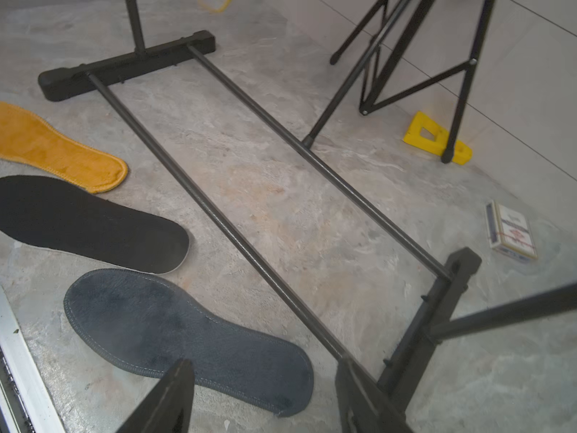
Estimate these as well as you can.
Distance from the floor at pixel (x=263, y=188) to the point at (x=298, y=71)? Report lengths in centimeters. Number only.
34.1

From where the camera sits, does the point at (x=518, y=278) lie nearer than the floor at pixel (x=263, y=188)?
No.

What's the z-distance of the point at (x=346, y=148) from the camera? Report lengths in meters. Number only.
0.476

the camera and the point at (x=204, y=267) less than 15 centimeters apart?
No.

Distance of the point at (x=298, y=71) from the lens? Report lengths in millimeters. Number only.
575

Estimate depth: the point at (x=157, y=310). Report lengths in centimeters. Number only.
23.6

